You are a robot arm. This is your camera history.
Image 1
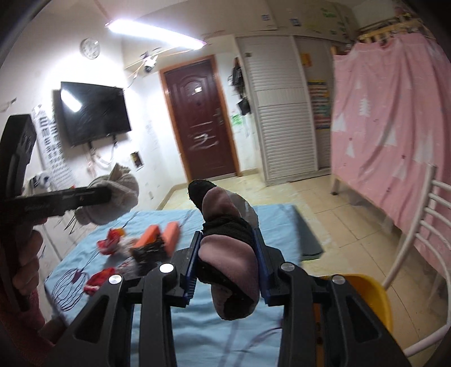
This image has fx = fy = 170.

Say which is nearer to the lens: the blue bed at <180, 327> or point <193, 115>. The blue bed at <180, 327>, I think.
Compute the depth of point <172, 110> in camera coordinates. 2383 mm.
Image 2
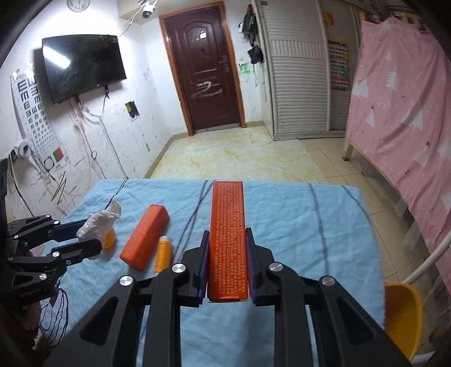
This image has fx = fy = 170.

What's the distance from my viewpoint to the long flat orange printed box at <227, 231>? Around 110 mm.
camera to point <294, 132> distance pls Estimated at 1909 mm.
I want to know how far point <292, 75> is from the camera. Roughly 1449 mm from the viewpoint.
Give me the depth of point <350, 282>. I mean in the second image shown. Close to 123 mm.
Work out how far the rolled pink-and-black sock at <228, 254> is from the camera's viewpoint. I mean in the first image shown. It's roughly 91 mm from the lens.
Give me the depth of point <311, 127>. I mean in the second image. I'd say 1851 mm.
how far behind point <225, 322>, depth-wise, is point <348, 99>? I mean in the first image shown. My estimate is 918 mm.
